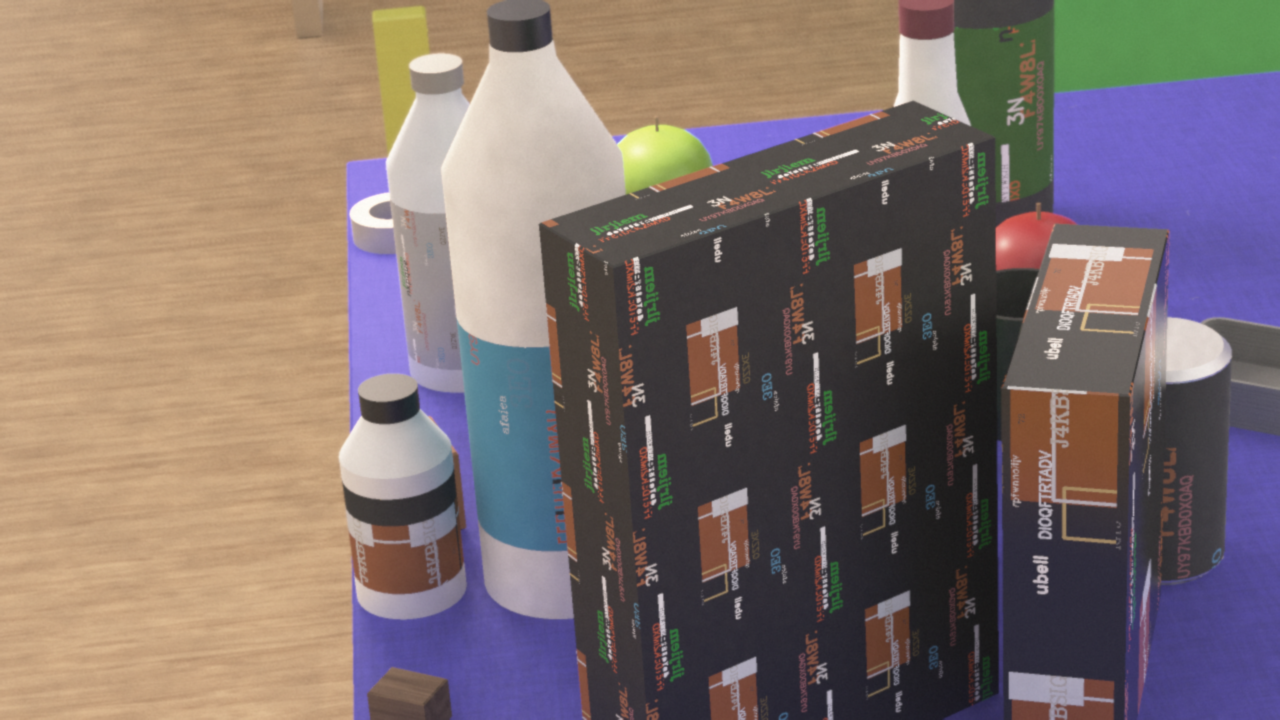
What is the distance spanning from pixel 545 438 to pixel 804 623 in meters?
0.192

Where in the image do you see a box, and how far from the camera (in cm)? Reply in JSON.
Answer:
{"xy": [1085, 476], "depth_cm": 119.3}

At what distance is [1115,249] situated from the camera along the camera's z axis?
1.295m

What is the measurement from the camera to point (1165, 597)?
1.404m

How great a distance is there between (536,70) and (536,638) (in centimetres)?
29.0

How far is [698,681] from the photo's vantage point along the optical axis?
1223 millimetres

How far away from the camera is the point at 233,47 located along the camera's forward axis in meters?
4.849

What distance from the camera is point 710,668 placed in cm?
122.4

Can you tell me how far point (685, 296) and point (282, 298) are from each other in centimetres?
284.8

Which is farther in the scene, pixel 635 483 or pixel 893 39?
pixel 893 39

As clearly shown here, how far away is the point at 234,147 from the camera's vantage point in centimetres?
444.6

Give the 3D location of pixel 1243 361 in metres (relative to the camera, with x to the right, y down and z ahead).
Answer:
(0.347, 0.001, 1.613)

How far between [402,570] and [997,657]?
30.5 cm

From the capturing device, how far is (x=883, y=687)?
1291mm

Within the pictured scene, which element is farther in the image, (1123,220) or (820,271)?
(1123,220)

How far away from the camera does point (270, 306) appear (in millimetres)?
3920

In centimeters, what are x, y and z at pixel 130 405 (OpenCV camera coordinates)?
(-66.8, 6.0, 368.1)

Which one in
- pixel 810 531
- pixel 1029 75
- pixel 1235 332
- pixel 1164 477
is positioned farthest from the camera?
pixel 1029 75
